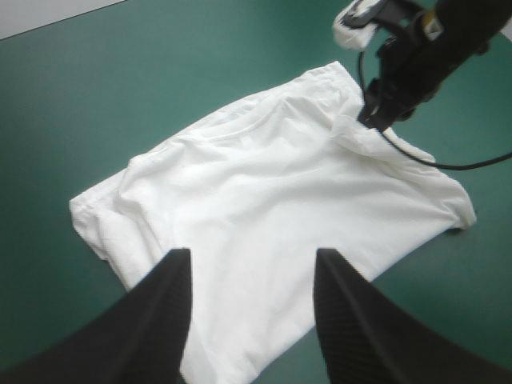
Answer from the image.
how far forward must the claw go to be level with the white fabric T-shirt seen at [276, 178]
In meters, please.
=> Approximately 0.379 m
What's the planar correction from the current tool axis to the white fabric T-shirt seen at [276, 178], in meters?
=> Right by 0.033 m / down by 0.118 m
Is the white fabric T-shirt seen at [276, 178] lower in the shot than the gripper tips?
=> No
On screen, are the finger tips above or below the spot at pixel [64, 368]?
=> Above
